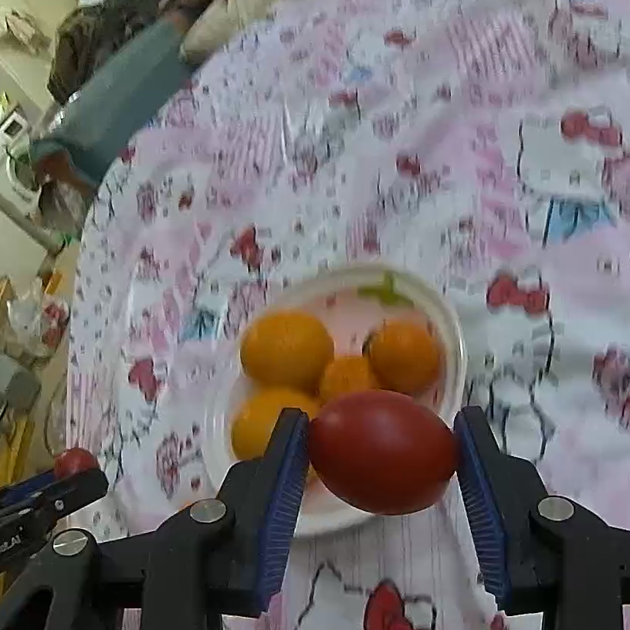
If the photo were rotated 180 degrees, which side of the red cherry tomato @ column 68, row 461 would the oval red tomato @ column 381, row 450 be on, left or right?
left
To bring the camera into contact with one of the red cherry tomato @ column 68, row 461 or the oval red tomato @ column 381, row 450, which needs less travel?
the oval red tomato
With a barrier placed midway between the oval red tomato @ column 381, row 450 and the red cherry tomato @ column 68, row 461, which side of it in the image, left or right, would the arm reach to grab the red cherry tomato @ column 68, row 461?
left
